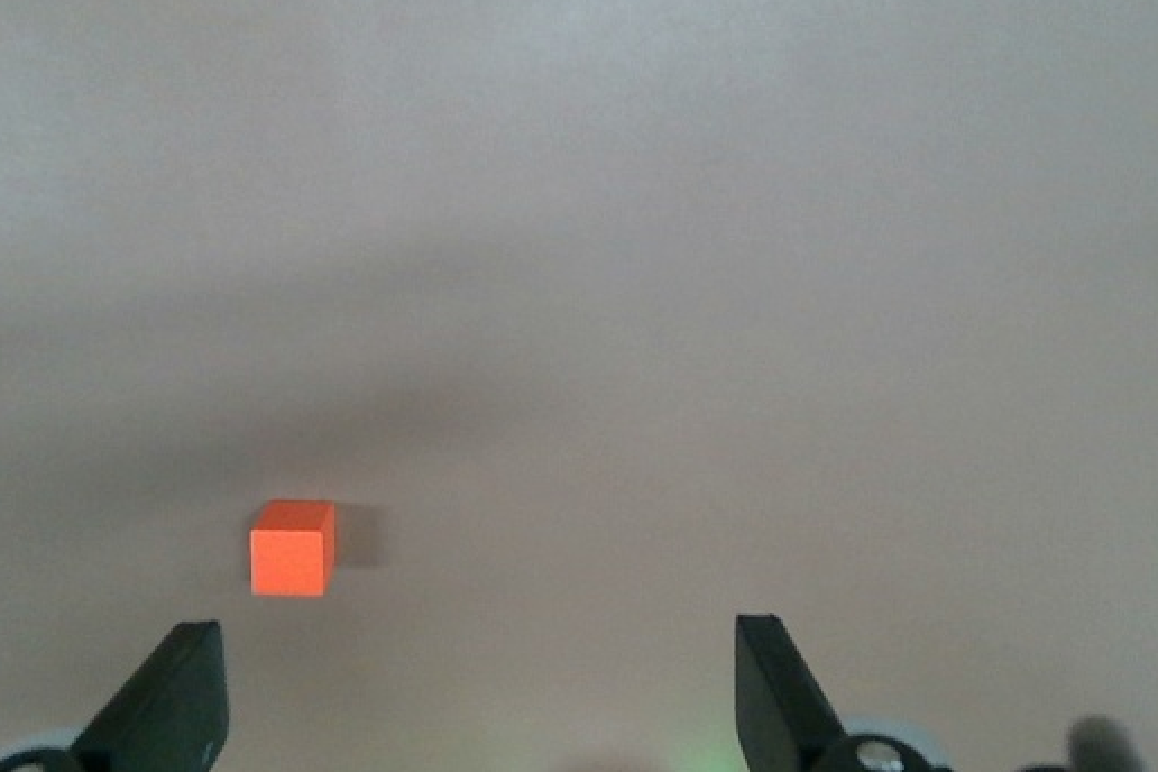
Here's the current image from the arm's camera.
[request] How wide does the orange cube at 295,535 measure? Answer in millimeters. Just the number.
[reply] 55
